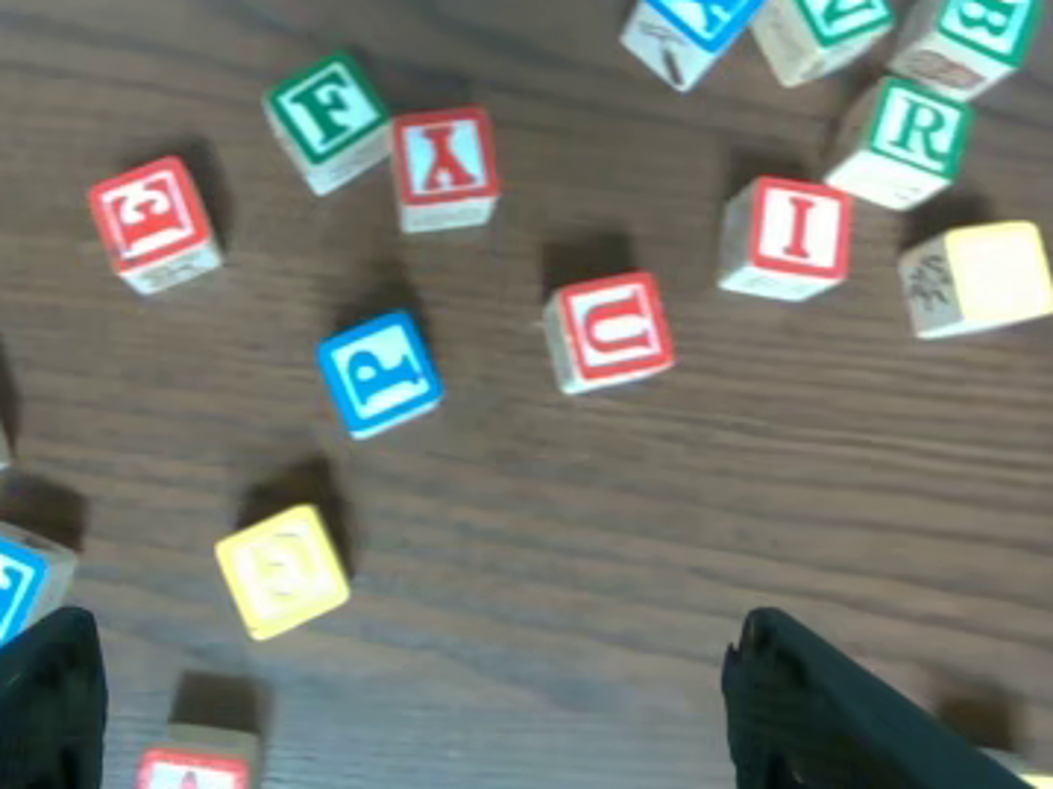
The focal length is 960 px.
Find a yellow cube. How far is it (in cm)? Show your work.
Pixel: (288, 585)
Edge pixels: (231, 593), (334, 549)
Size in pixels = √((334 - 231)² + (593 - 549)²) = 112 px
Actual size ≈ 3.2 cm
Distance from the camera = focal length × actual size / size in pixels = 960 × 3.2 / 112 = 27.4 cm
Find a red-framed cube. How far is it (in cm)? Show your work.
Pixel: (145, 203)
Edge pixels: (107, 245), (202, 208)
Size in pixels = √((202 - 107)² + (245 - 208)²) = 102 px
Actual size ≈ 3.1 cm
Distance from the camera = focal length × actual size / size in pixels = 960 × 3.1 / 102 = 29.2 cm
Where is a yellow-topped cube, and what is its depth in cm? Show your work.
Pixel: (978, 280)
Edge pixels: (964, 227), (988, 326)
Size in pixels = √((988 - 964)² + (326 - 227)²) = 102 px
Actual size ≈ 3.2 cm
Distance from the camera = focal length × actual size / size in pixels = 960 × 3.2 / 102 = 30.1 cm
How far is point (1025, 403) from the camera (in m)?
0.320
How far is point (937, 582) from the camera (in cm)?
30.8
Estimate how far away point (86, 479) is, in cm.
30.6
